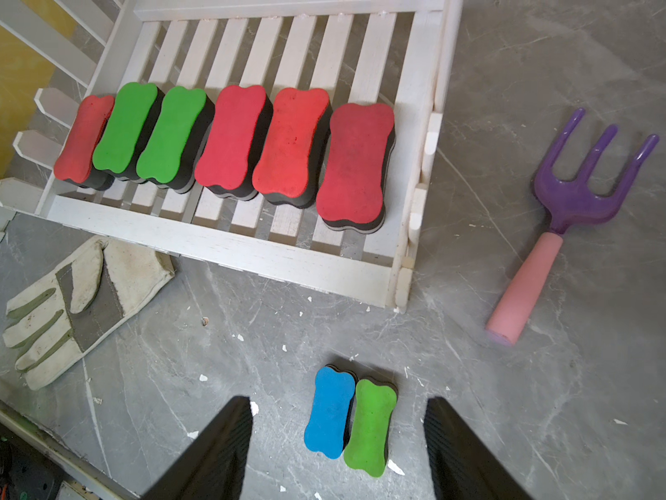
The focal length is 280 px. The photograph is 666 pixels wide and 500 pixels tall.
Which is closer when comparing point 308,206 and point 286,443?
point 308,206

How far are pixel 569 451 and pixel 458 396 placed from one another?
0.293ft

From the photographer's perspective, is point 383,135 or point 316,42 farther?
point 316,42

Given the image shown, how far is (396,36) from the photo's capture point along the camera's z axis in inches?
8.00

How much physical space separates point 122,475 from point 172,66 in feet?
1.332

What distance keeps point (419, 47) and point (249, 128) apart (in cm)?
12.7

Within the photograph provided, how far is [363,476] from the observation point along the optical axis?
26.1 cm

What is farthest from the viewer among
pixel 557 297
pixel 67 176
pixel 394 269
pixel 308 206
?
pixel 557 297

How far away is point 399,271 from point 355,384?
6.19 inches

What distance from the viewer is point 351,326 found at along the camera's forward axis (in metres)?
0.293

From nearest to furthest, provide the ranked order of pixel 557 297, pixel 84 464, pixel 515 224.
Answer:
pixel 557 297, pixel 515 224, pixel 84 464

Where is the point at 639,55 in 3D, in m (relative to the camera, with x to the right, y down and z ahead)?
(0.310, -0.184, 0.285)

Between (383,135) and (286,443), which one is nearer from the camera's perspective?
(383,135)

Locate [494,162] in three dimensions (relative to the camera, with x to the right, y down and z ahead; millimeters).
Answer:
(169, -85, 296)

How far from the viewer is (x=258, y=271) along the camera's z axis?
17.3 centimetres

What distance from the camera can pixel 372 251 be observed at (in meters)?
0.169

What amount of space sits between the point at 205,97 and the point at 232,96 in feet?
0.084

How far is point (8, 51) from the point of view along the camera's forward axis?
0.493m

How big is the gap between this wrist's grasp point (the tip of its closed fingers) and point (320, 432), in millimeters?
197

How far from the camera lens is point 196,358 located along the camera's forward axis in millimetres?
326

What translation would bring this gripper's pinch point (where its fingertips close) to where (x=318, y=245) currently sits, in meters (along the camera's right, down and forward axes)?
(-0.010, -0.054, 0.084)

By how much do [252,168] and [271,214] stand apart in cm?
3.0

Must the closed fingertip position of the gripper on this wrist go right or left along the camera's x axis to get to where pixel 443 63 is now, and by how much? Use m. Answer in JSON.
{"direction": "right", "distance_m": 0.061}

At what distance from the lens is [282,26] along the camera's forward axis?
0.230 meters

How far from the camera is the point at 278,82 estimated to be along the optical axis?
0.708 ft

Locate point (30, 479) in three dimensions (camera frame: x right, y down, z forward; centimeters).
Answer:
(-35.6, 25.1, 32.8)

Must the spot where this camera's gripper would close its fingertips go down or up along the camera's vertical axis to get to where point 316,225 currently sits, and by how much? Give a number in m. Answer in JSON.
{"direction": "up", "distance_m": 0.066}
